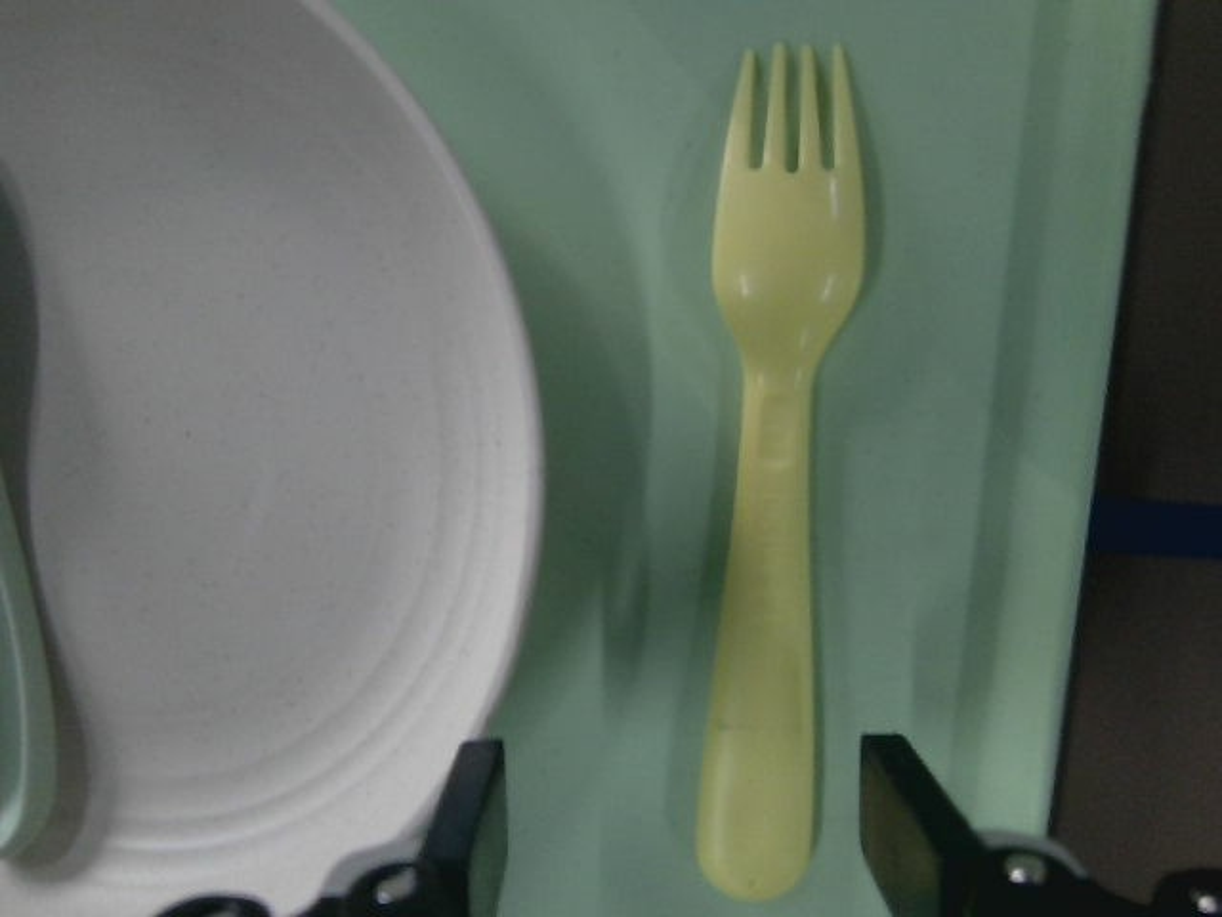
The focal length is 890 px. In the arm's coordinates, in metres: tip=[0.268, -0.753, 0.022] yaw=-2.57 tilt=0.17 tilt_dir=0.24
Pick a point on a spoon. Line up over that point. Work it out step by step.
Spoon: at (27, 715)
Where the gripper would land: (688, 750)
Error right in the image ≈ -0.135 m
Error up in the image ≈ 0.006 m
Image right, in the arm's axes = (cos(yaw), sin(yaw)) = (cos(-2.57), sin(-2.57)) = (-0.841, -0.541)
Image up, in the arm's axes = (-sin(yaw), cos(yaw)) = (0.541, -0.841)
Move = error right * image right + error up * image up = -0.135 * (-0.841, -0.541) + 0.006 * (0.541, -0.841) = (0.117, 0.068) m
Goal = tip + move = (0.268, -0.753) + (0.117, 0.068) = (0.385, -0.685) m
Length of the move = sqrt(0.117^2 + 0.068^2) = 0.135 m
Lined up already (within 0.02 m)? 0.135 >= 0.02, so no
